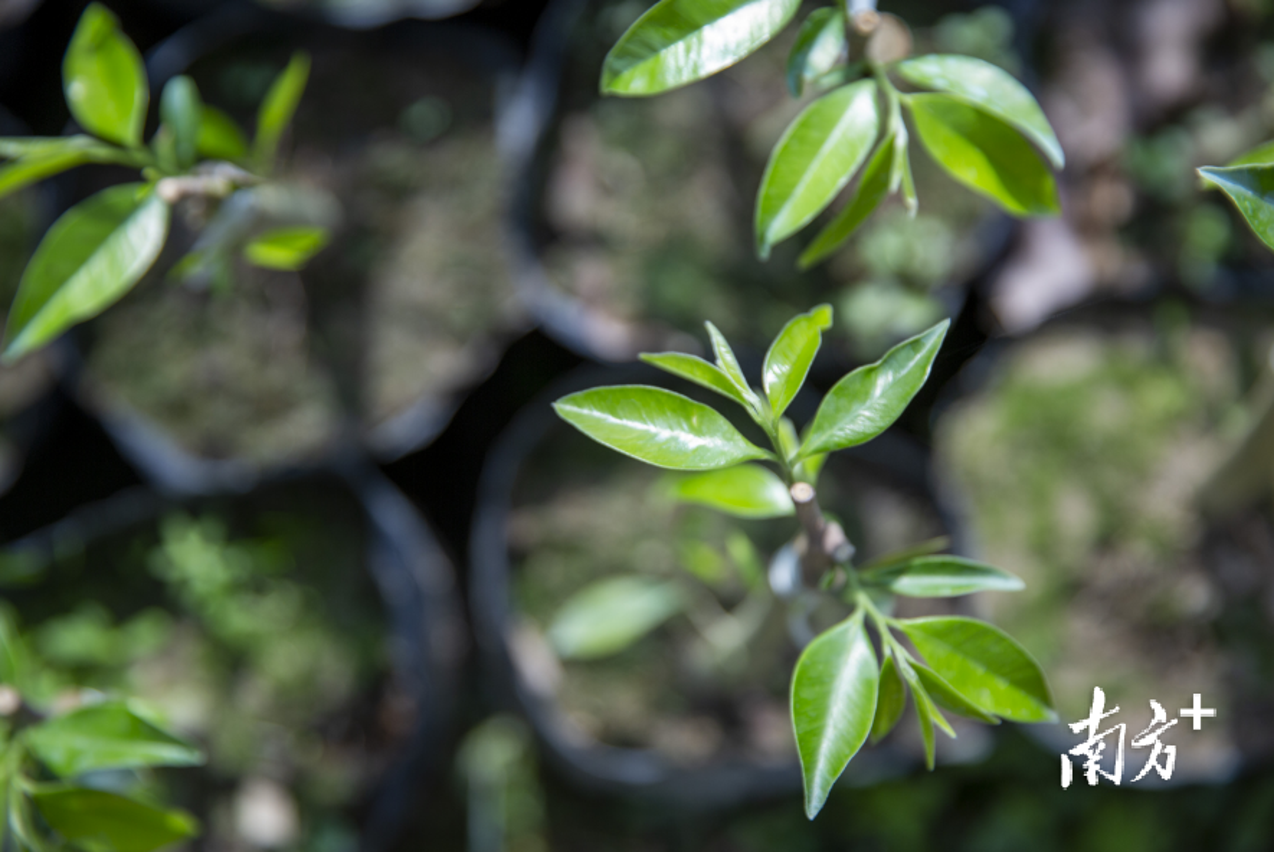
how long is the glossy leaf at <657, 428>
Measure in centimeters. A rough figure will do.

5 cm

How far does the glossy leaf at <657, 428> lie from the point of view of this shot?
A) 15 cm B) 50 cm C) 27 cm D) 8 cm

C

